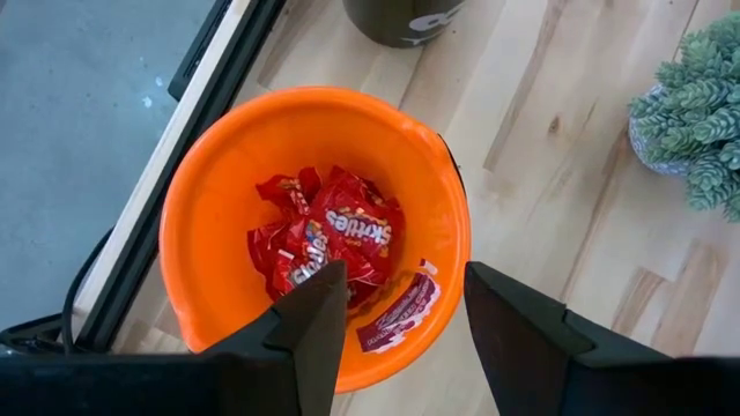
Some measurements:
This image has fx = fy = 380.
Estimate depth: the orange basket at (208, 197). 22.0 centimeters
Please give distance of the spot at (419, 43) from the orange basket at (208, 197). 23.2 centimeters
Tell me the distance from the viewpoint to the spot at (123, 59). 111.9 centimeters
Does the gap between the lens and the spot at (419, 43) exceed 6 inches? yep
